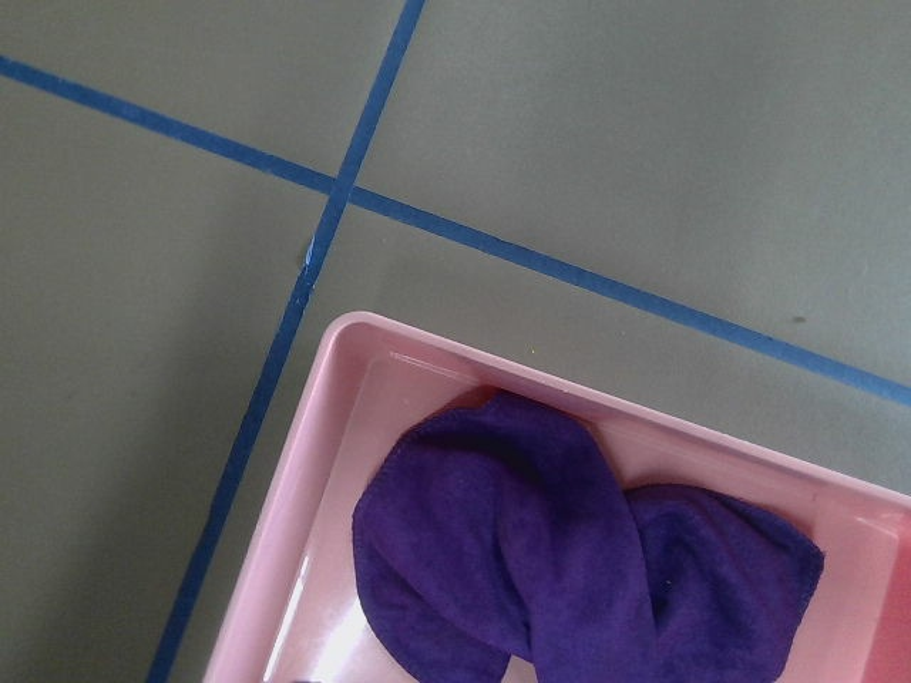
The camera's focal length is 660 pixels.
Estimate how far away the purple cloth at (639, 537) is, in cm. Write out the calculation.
Actual size ≈ 23.9 cm
Edge pixels: (353, 537), (806, 537)
Size in the image = 806 − 353 = 453 px
Distance = focal length × actual size ÷ size in the image = 660 × 23.9 ÷ 453 = 34.8 cm
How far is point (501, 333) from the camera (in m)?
0.361
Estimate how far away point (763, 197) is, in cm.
37.2
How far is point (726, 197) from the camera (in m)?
0.371
